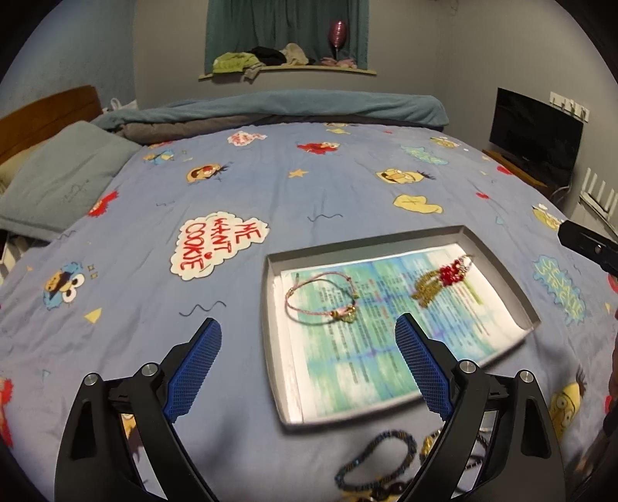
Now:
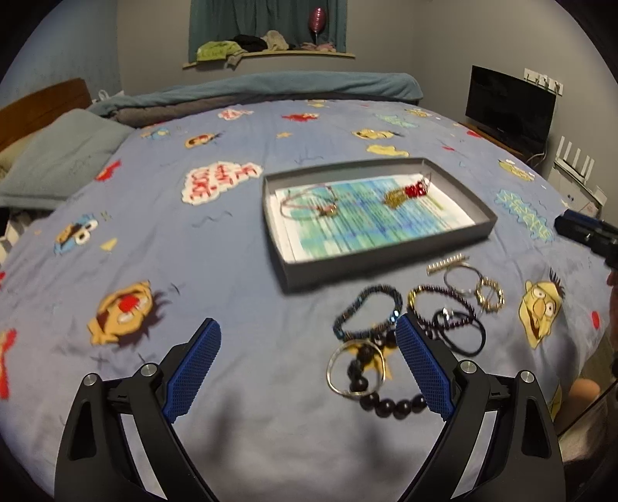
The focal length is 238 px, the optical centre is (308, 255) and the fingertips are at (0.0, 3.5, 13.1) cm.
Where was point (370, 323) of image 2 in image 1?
[376, 475]
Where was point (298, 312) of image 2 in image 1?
[298, 460]
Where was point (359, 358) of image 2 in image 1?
out of view
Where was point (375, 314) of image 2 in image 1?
[383, 463]
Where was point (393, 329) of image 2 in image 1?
[398, 481]
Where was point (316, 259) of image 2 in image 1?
[324, 415]
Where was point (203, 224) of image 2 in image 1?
[192, 313]
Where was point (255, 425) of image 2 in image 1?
out of view
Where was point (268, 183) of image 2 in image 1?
[271, 264]
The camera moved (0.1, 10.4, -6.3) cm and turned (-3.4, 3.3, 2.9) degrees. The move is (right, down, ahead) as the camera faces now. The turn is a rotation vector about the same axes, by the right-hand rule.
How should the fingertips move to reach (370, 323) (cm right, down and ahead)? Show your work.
In image 1: (376, 475)
Lens distortion: too large to triangulate
Estimated depth ≈ 19.9 cm
Right of the camera ≈ 5.5 cm
Down from the camera ≈ 6.1 cm
Offset = (right, down, depth) − fingertips = (5.5, 6.1, 19.9) − (0.0, 3.5, 13.1) = (5.5, 2.6, 6.8) cm
Between the fingers? no
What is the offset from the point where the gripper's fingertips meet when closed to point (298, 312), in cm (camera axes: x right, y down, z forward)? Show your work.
In image 1: (298, 460)
Lens distortion: too large to triangulate
Estimated depth ≈ 21.0 cm
Right of the camera = (x − centre x) × depth ÷ focal length = (298 − 308) × 21.0 ÷ 238 = -0.9 cm
Down from the camera = (y − centre y) × depth ÷ focal length = (312 − 255) × 21.0 ÷ 238 = 5.0 cm
Offset = (right, down, depth) − fingertips = (-0.9, 5.0, 21.0) − (0.0, 3.5, 13.1) = (-0.9, 1.5, 7.9) cm
Between the fingers? no
